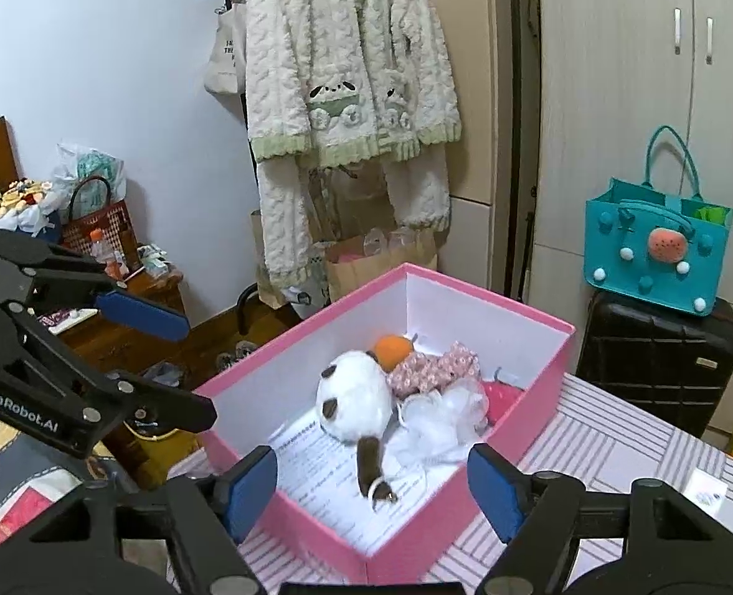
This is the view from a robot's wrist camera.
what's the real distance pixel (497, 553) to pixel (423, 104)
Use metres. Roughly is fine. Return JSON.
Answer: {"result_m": 1.05}
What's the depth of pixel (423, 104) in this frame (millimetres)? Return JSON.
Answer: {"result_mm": 1109}
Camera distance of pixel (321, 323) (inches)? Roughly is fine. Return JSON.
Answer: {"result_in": 17}
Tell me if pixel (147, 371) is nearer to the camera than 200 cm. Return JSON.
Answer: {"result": true}
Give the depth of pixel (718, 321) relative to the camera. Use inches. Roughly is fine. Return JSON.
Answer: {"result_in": 30}
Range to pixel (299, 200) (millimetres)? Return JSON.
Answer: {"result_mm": 1089}
